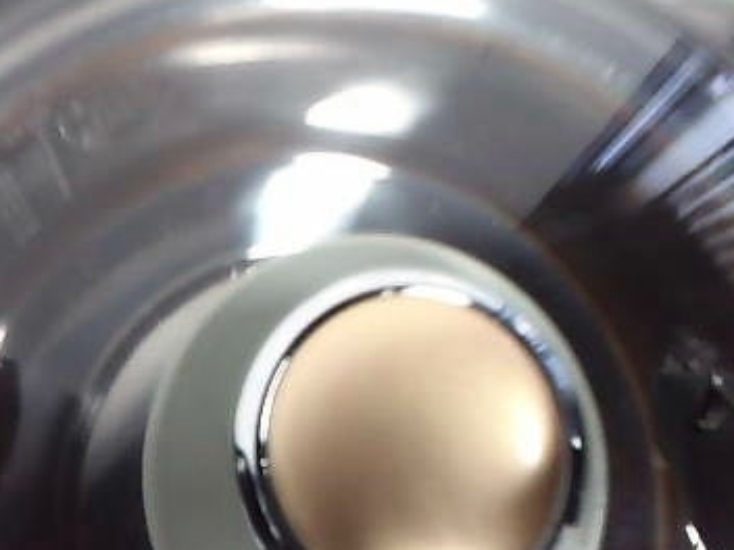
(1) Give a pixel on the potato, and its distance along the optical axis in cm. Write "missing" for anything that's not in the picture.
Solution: missing
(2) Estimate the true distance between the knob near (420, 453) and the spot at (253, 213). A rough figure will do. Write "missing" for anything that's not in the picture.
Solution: Straight line: 13 cm.
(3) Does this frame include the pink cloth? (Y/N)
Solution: N
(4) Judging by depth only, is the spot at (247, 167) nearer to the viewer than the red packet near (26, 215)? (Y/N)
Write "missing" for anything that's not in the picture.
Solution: missing
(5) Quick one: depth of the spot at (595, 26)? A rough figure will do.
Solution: The spot at (595, 26) sits about 22 cm away.
